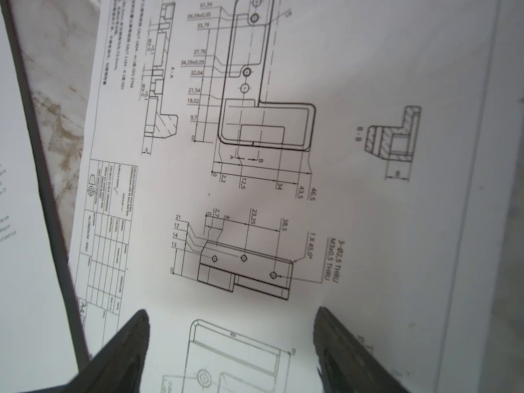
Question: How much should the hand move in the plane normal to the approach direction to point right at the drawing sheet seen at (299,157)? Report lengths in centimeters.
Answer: right: 3.1cm, up: 5.7cm

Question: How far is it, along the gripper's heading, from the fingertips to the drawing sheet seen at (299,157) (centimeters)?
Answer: 3.2cm

